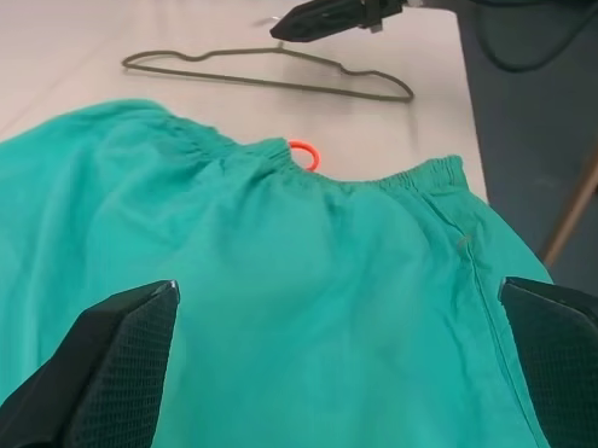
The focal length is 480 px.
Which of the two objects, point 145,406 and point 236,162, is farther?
point 236,162

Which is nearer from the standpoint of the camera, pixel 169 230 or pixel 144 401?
pixel 144 401

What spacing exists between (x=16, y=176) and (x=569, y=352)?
1.093 feet

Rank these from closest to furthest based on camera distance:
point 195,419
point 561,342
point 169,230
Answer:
1. point 561,342
2. point 195,419
3. point 169,230

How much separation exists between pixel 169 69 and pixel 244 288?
0.31 m

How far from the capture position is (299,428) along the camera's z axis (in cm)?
19.7

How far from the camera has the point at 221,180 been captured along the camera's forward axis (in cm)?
29.9

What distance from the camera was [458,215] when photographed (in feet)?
0.93

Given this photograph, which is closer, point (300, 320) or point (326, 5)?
point (300, 320)

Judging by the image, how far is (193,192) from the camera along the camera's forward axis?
298 millimetres

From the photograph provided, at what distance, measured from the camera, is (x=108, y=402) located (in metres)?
0.07

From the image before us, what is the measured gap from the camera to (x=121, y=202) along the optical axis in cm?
28.8

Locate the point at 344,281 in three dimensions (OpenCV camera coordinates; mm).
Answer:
(24, 31, 252)

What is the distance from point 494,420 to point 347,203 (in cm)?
13.6

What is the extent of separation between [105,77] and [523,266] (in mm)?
411

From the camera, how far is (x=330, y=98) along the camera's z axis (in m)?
0.44

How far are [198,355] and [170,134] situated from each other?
173 mm

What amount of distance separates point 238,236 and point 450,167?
13.9 centimetres

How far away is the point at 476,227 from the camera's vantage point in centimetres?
26.9

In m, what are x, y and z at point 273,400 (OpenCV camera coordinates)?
(-0.011, 0.078, 0.207)

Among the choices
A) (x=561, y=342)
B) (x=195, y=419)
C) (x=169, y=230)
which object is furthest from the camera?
(x=169, y=230)

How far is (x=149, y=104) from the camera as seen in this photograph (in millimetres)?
355

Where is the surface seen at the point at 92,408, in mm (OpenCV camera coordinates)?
(-28, 25, 63)
